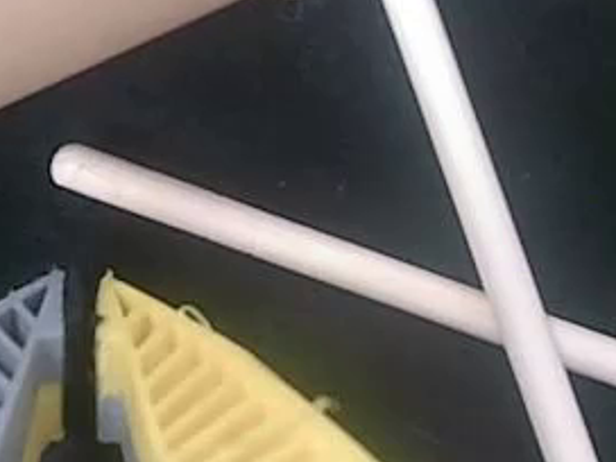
### The spot at pixel (454, 415) and the spot at pixel (164, 349): which of them is farther from the lens?
spot at pixel (454, 415)

### Depth estimate for the spot at pixel (365, 254), please. Use centimetres. Digits only.
13.4

### Guess how far the spot at pixel (438, 75) is from the lens. Use centimetres. Digits only.
12.7

